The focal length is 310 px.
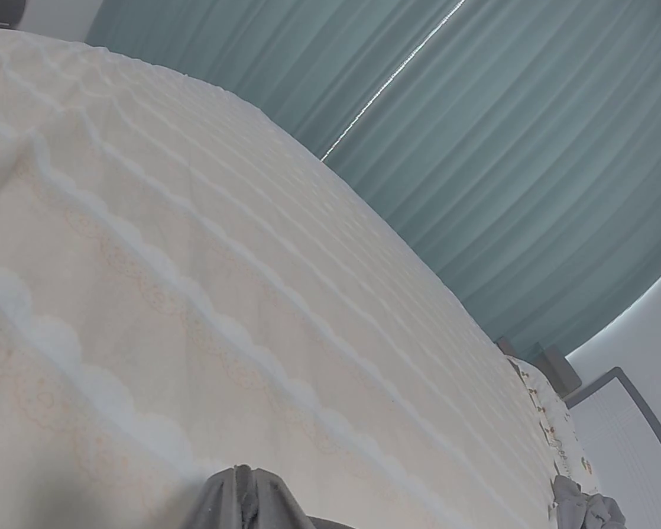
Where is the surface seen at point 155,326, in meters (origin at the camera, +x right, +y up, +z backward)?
(-0.078, -0.027, -0.121)

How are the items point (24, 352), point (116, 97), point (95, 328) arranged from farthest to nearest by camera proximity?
point (116, 97)
point (95, 328)
point (24, 352)

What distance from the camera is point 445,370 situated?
41.3 centimetres

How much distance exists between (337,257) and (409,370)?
15.6 centimetres

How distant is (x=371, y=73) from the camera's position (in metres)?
1.36

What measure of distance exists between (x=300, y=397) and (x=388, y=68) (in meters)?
1.56

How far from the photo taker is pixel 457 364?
492mm

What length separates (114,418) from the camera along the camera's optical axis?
79 mm

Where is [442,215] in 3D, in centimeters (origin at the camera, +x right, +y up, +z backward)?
(54.2, 24.2, -151.5)

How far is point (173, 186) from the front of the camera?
0.736ft

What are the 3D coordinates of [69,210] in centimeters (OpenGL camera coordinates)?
(-13.5, 3.5, -12.6)

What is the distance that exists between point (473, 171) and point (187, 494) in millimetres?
1627

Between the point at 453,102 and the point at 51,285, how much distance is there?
162.4 centimetres

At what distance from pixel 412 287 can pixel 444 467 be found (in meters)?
0.40

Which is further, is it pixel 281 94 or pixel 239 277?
pixel 281 94

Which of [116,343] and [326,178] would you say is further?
[326,178]

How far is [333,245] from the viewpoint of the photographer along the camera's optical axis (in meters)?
0.41

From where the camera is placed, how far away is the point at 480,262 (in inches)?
61.52

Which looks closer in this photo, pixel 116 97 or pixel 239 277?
pixel 239 277

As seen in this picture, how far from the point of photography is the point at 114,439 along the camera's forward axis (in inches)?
2.92

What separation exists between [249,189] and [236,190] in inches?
1.07

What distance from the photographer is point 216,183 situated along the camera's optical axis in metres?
0.28

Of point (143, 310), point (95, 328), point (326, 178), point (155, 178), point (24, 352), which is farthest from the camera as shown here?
point (326, 178)
